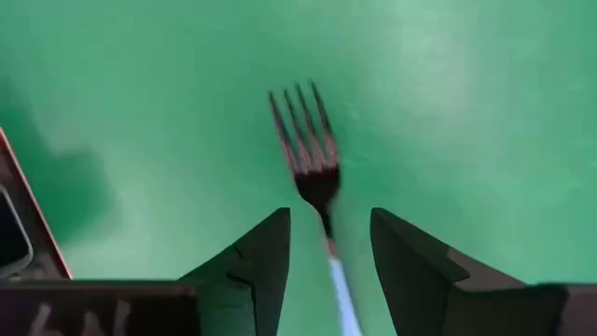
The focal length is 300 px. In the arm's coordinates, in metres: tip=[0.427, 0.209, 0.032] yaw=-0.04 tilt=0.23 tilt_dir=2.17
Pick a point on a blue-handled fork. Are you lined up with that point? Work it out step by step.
Blue-handled fork: pixel (308, 140)
Where the gripper would land: (334, 197)
Offset right in the picture ≈ -0.012 m
Offset up in the picture ≈ 0.027 m
Picture right, in the arm's axes = (cos(yaw), sin(yaw)) = (cos(-0.04), sin(-0.04)) = (0.999, -0.040)
Picture up, in the arm's axes = (-sin(yaw), cos(yaw)) = (0.040, 0.999)
Move = offset right · picture right + offset up · picture up = -0.012 · (0.999, -0.040) + 0.027 · (0.040, 0.999) = (-0.011, 0.027) m
Goal = tip + move = (0.427, 0.209) + (-0.011, 0.027) = (0.416, 0.236) m
Distance to move = √((-0.011)² + 0.027²) = 0.029 m
Lined up (within 0.02 m)? 0.029 ≥ 0.02, so no
